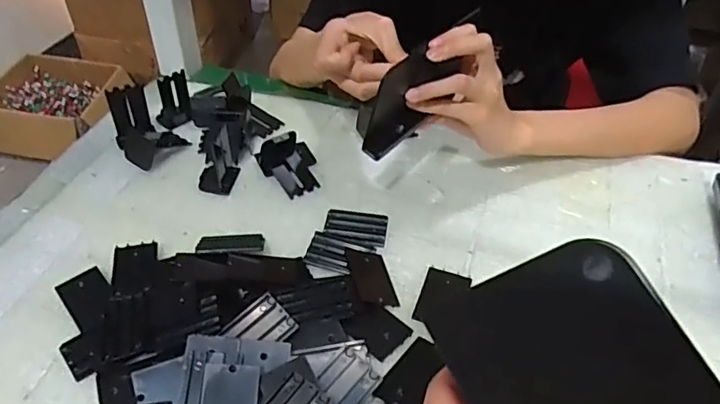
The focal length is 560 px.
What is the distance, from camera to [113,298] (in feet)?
1.38

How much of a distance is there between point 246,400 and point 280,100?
14.73 inches

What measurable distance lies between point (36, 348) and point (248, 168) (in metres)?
0.25

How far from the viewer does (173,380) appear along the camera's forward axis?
14.51 inches

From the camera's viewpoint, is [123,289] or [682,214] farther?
[682,214]

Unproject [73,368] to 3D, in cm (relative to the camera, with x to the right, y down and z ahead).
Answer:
(-20.4, 11.9, 38.2)

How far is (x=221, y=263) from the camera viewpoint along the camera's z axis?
0.44 metres

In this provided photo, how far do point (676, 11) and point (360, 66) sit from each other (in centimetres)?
36.7

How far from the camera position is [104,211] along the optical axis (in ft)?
1.64

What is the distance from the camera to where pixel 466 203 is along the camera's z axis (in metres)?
0.53

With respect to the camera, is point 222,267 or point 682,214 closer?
point 222,267

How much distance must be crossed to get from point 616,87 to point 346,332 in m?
0.46

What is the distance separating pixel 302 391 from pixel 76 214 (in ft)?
0.96

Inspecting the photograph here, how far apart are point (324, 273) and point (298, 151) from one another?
0.16 meters

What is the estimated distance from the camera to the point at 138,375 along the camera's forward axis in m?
0.37

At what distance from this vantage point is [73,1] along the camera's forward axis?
1.75m

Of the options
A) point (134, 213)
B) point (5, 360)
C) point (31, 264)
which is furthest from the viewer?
point (134, 213)

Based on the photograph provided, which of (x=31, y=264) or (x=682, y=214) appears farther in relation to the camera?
(x=682, y=214)

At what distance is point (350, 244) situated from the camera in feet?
1.58

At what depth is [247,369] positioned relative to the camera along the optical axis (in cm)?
36.5

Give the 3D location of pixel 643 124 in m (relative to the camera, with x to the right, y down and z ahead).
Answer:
(0.286, -0.078, 0.593)

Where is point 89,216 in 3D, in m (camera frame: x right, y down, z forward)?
(-0.248, 0.014, 0.498)

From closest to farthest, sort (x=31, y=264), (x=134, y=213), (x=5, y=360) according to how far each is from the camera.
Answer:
(x=5, y=360) → (x=31, y=264) → (x=134, y=213)
